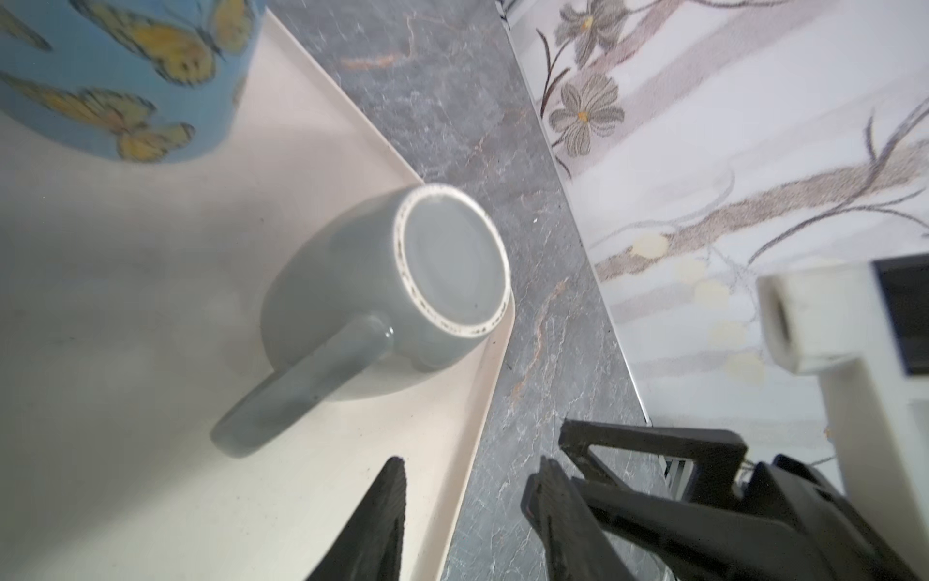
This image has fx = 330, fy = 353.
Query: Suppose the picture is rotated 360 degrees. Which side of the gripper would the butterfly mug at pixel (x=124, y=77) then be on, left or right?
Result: left
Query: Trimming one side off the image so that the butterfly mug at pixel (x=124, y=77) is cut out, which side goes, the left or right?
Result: left
